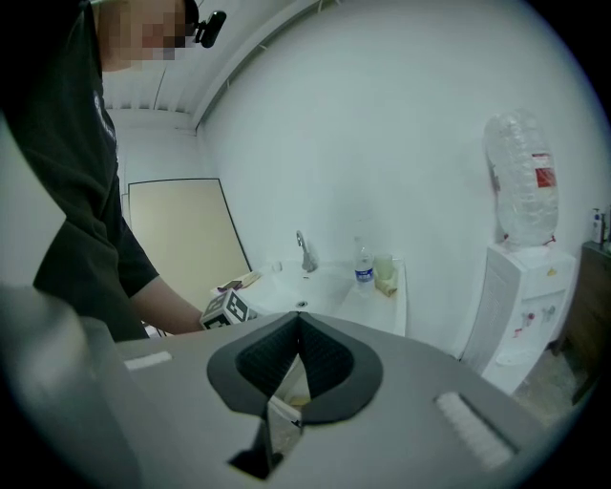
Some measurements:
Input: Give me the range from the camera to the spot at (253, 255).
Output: Roughly 133.2 cm from the viewpoint.
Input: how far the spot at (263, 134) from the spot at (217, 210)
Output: Straight line: 85.5 cm.
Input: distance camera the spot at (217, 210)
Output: That's 130.6 cm.
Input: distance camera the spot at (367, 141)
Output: Approximately 57.4 cm.
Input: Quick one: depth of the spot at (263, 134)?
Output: Approximately 89.5 cm.
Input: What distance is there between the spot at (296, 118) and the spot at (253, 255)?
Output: Just about 116.0 cm.
